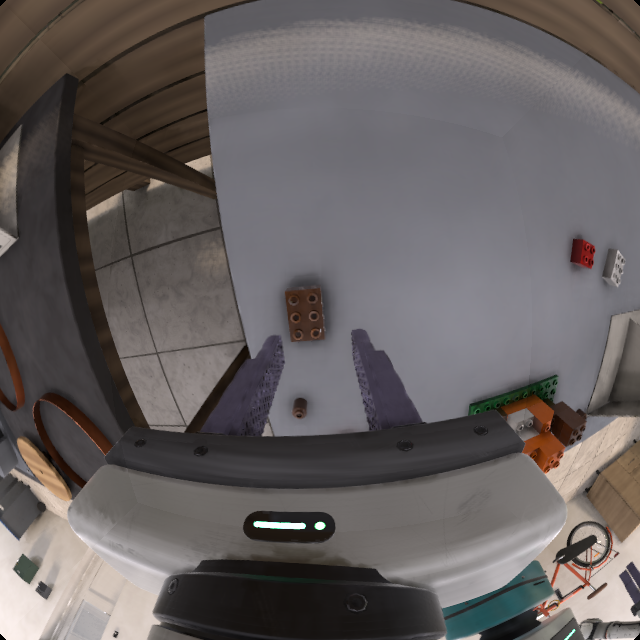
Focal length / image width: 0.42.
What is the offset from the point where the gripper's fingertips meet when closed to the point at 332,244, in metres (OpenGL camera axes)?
(0.013, 0.090, -0.034)

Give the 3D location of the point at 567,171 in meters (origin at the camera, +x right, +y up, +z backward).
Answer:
(0.317, 0.190, -0.203)

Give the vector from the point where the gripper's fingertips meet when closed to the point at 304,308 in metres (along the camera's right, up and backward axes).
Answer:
(-0.012, 0.031, -0.031)

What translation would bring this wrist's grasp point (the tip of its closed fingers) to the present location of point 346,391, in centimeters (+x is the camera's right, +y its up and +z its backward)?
(3.1, -5.6, -7.6)

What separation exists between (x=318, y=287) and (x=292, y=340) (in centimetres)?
5.4

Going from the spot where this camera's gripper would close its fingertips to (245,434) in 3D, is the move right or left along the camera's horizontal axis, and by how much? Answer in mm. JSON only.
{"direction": "left", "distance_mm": 29}

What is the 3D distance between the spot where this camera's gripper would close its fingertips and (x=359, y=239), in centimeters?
10.7

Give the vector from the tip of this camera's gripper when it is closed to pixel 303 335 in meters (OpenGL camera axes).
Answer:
(-0.013, 0.006, -0.038)

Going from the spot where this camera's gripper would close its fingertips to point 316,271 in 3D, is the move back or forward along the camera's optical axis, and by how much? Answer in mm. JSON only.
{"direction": "forward", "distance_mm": 41}

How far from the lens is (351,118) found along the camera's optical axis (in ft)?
0.68

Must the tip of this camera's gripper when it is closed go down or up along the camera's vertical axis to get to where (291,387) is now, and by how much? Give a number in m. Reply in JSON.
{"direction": "down", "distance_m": 0.052}

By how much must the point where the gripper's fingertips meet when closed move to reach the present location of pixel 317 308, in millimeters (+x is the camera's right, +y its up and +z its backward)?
(0, 31, -31)

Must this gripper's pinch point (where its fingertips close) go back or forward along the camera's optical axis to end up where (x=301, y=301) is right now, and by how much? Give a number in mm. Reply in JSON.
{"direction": "forward", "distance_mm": 29}

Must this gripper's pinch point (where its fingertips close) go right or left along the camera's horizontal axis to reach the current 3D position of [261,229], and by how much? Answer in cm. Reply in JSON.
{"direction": "left", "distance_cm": 5.2}

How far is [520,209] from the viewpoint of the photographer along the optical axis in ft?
0.73

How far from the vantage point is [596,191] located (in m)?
0.20

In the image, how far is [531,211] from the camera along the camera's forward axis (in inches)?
8.79

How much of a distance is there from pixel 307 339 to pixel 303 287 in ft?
0.16

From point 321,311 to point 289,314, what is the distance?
2.9 cm

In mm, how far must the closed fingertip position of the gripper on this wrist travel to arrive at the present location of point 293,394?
102
